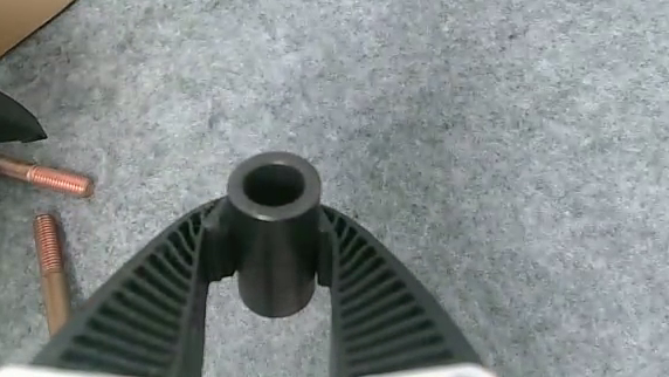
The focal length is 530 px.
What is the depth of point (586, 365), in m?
0.192
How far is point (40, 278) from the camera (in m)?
0.229
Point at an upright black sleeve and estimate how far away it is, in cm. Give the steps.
Location: (274, 240)
Edges: (206, 230), (319, 237)
Size in the image = sqrt((319 - 206)**2 + (237 - 230)**2) = 113 px
Actual size ~ 2.4 cm
Depth = focal length * actual size / size in the image = 530 * 2.4 / 113 = 11.3 cm
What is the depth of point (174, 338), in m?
0.086
